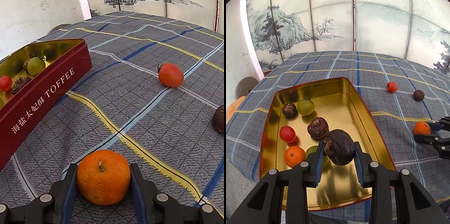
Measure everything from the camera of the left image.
the checked tablecloth at column 180, row 133 z-depth (mm) = 142
width of the orange mandarin at column 103, row 176 (mm) = 37
the red tomato at column 170, row 74 ↔ the orange mandarin at column 103, row 176 distance (mm) = 149
